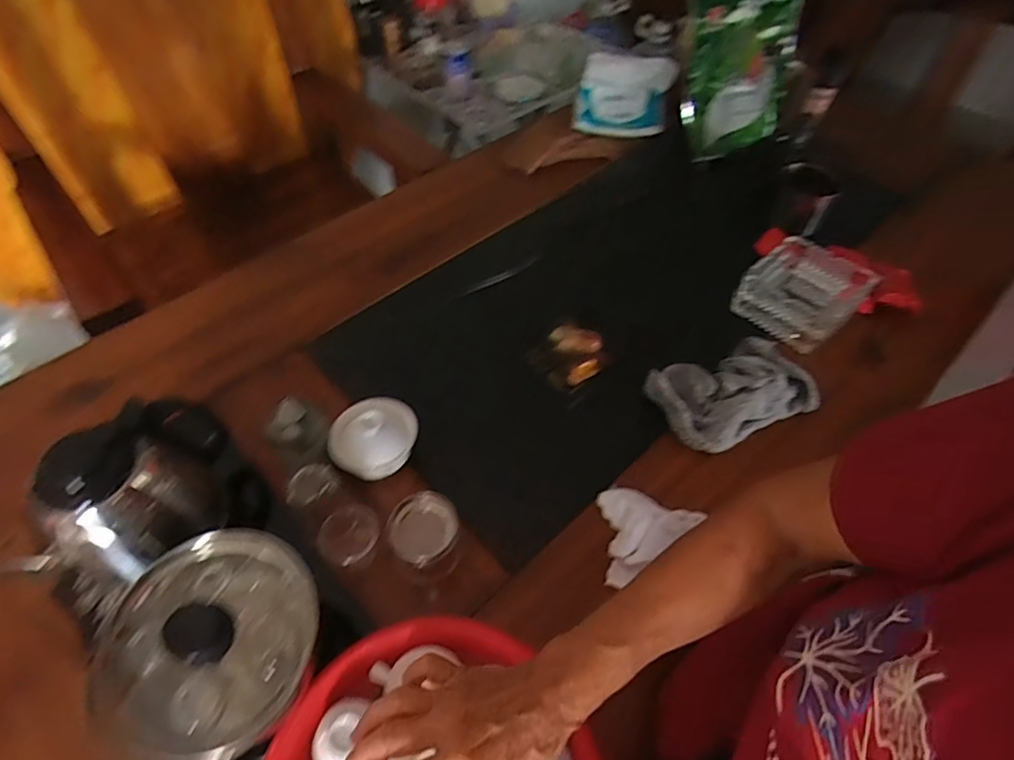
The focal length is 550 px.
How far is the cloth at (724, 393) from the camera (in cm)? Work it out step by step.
Opposite edges: (671, 430), (805, 369)
Real span ≈ 17.0 cm
Span in the image = √((805 - 671)² + (430 - 369)²) = 147 px
Distance from the camera = focal length × real span / span in the image = 550 × 17.0 / 147 = 63.6 cm
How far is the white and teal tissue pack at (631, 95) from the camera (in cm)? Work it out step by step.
Opposite edges: (579, 83), (674, 83)
Real span ≈ 16.6 cm
Span in the image = 674 - 579 = 95 px
Distance from the camera = focal length × real span / span in the image = 550 × 16.6 / 95 = 96.1 cm
